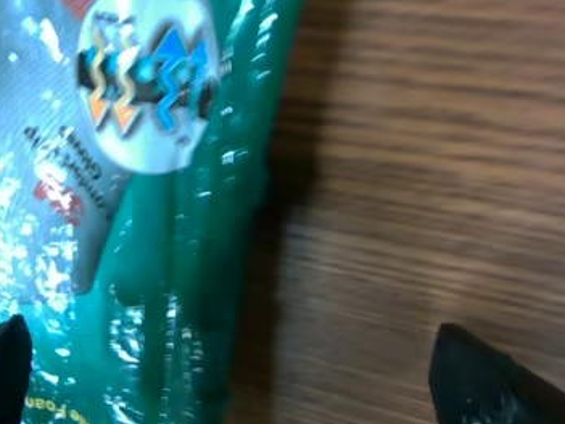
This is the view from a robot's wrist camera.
how do i move the hand so it points straight at the mint-green plastic packet, left/right and up/down
Answer:
Left 4.0 centimetres, up 5.2 centimetres.
How much approach distance remains between the fingertips and the mint-green plastic packet?
Answer:
2.6 centimetres.
